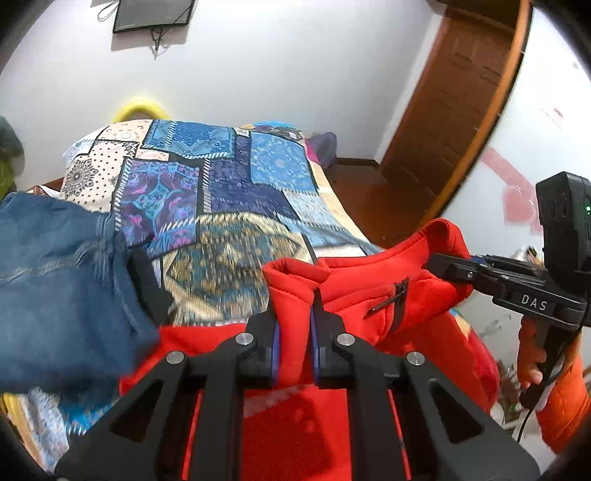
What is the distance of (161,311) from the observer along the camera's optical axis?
0.244m

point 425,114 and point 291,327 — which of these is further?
point 425,114

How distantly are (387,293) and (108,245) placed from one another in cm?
26.7

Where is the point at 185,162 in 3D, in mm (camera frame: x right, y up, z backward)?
(-256, 175, -460)

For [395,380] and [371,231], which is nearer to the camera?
[395,380]

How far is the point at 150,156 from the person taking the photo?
40.9 cm

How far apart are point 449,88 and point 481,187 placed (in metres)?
1.058

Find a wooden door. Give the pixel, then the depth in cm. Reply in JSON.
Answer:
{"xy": [451, 122], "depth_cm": 133.0}

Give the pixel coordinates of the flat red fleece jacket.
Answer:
(355, 289)

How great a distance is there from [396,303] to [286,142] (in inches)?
24.11

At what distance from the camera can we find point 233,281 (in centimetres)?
29.4

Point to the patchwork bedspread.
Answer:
[240, 192]

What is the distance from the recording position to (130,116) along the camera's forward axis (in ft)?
2.647

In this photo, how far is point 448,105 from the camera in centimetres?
128.7

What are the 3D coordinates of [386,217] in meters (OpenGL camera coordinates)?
(0.662, 0.155, -1.579)

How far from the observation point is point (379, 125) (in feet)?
5.944

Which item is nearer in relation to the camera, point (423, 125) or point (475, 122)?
point (475, 122)

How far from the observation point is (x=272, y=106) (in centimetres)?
124.9

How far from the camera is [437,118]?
4.655 ft

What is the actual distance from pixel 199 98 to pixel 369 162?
5.636ft
